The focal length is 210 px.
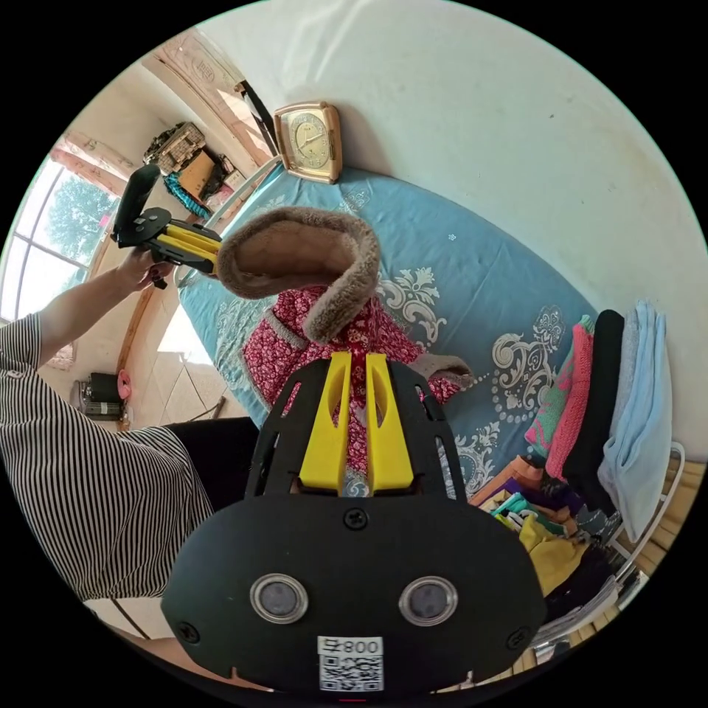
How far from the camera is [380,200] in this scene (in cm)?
59.4

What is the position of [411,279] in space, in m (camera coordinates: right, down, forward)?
(0.151, -0.222, 0.543)

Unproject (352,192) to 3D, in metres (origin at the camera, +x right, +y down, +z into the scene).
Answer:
(-0.016, -0.624, 0.625)

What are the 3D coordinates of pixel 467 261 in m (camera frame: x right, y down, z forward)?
(0.315, -0.279, 0.503)

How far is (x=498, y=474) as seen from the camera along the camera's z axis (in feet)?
1.328

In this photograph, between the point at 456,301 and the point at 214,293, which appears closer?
the point at 456,301

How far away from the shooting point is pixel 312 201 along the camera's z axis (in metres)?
0.668

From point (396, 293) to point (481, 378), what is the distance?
323mm

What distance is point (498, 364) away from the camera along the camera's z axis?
0.456 m

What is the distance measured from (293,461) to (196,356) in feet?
6.901

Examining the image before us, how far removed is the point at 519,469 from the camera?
0.356 metres

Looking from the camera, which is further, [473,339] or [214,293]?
[214,293]

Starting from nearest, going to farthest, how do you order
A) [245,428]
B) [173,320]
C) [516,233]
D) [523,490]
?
[523,490] < [516,233] < [245,428] < [173,320]

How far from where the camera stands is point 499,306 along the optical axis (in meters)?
0.469

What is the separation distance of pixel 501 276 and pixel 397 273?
304mm

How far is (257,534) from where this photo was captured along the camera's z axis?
3.8cm

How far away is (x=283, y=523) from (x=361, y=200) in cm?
83.3

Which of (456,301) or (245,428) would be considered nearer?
(456,301)

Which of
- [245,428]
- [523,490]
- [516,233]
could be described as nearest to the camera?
[523,490]

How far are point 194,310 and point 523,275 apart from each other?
4.208ft

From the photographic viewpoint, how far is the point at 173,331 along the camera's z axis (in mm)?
1752

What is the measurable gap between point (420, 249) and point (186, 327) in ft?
7.387

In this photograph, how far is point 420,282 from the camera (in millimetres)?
535
